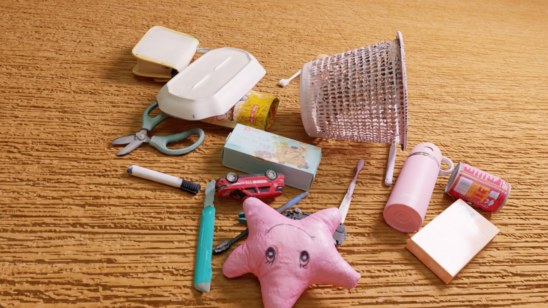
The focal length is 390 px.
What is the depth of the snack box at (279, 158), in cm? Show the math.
Opposite edges: (224, 142), (316, 170)
True size across the view ≈ 17.9 cm
Size in the image = √((316 - 224)² + (170 - 142)²) = 96 px
Distance = focal length · true size / size in the image = 390 · 17.9 / 96 = 72.7 cm
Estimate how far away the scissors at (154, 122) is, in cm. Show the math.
Opposite edges: (113, 140), (204, 138)
True size across the view ≈ 17.5 cm
Size in the image = √((204 - 113)² + (140 - 138)²) = 91 px
Distance = focal length · true size / size in the image = 390 · 17.5 / 91 = 75.0 cm
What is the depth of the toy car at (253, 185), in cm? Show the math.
Opposite edges: (214, 188), (284, 183)
True size across the view ≈ 11.9 cm
Size in the image = √((284 - 214)² + (188 - 183)²) = 70 px
Distance = focal length · true size / size in the image = 390 · 11.9 / 70 = 66.3 cm
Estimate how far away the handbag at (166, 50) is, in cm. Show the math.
Opposite edges: (131, 49), (210, 49)
True size across the view ≈ 18.4 cm
Size in the image = 210 - 131 = 79 px
Distance = focal length · true size / size in the image = 390 · 18.4 / 79 = 90.8 cm
